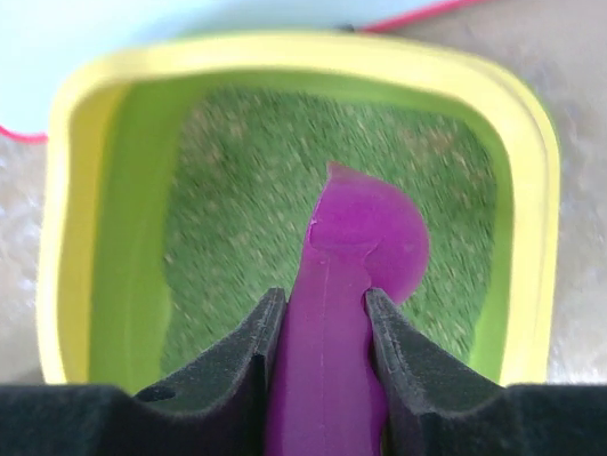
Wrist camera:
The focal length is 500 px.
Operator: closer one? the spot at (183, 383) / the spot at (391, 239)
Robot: The spot at (183, 383).
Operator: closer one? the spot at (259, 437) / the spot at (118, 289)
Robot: The spot at (259, 437).
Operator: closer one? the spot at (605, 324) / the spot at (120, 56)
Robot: The spot at (120, 56).
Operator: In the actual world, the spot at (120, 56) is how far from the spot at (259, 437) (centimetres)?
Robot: 20.2cm.
